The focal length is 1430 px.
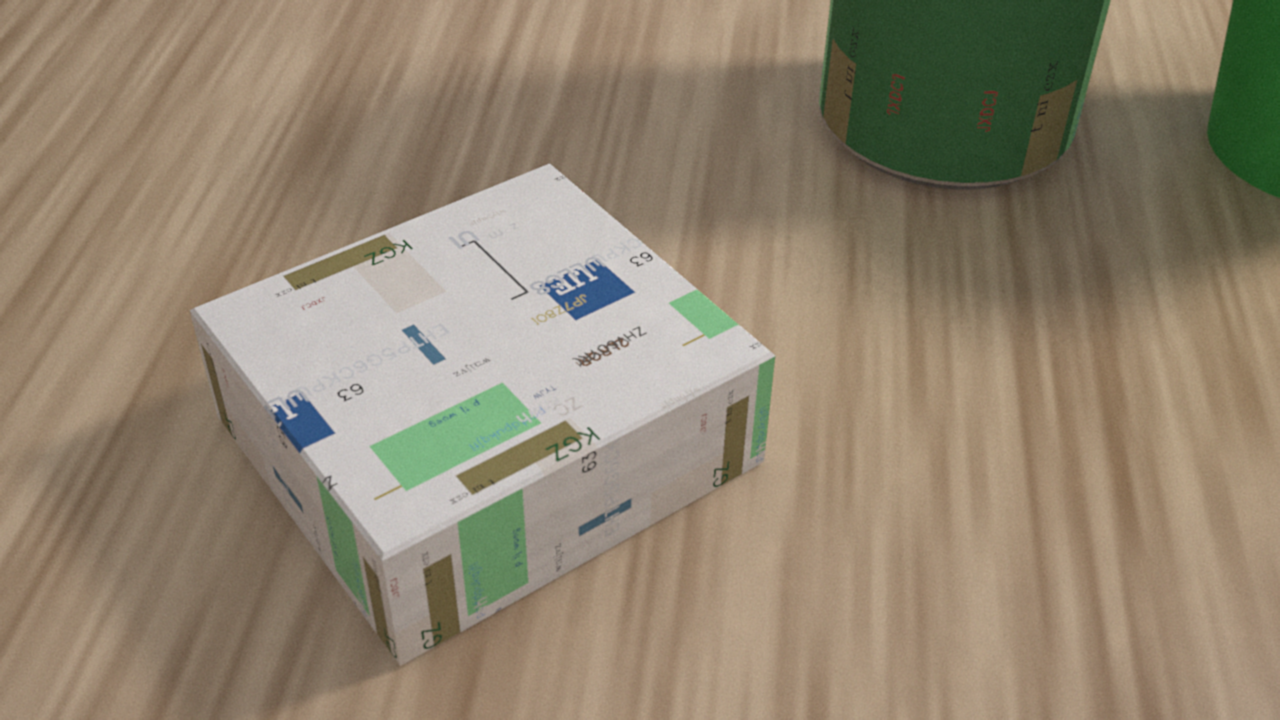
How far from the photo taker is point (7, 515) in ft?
0.897

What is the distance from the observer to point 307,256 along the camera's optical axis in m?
0.332

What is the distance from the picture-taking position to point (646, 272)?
281 mm

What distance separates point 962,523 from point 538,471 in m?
0.087

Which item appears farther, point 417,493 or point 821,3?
point 821,3

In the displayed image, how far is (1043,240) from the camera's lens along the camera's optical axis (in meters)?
0.340

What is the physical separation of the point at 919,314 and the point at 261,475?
0.146 meters

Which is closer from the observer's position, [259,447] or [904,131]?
[259,447]

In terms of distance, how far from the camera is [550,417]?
25.2 cm

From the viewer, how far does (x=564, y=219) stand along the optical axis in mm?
293

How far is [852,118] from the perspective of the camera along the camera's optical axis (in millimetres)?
352

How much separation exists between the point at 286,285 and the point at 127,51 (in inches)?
6.16

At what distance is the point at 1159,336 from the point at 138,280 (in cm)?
22.9

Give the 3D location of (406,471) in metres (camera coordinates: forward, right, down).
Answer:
(0.242, -0.039, 0.019)

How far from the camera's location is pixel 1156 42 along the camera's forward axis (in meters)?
0.407

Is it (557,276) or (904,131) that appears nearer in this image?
(557,276)

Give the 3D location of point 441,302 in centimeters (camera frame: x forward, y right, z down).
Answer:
(27.4, -3.8, -1.1)

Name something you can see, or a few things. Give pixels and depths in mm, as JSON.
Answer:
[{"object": "box", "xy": [482, 400], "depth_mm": 255}]
